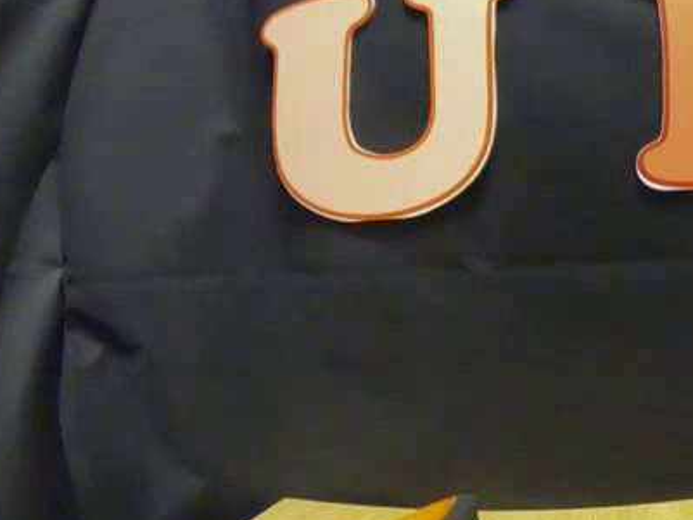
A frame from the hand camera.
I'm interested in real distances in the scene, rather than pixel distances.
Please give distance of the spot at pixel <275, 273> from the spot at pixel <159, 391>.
25.7 centimeters
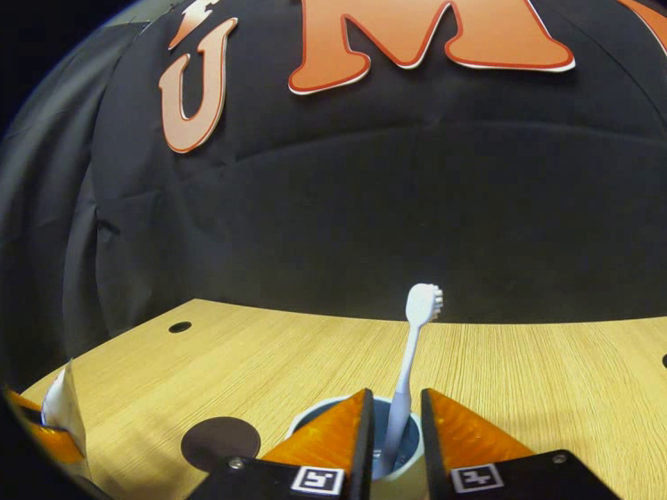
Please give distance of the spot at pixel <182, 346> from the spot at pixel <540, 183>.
62.0 centimeters
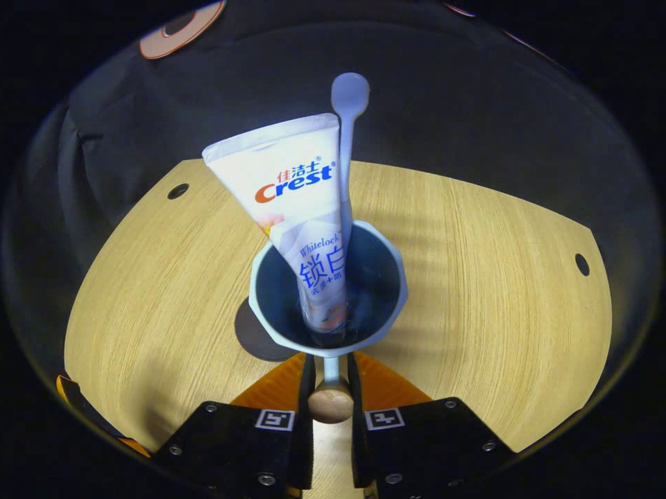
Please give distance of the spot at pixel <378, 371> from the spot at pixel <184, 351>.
21.0 centimeters
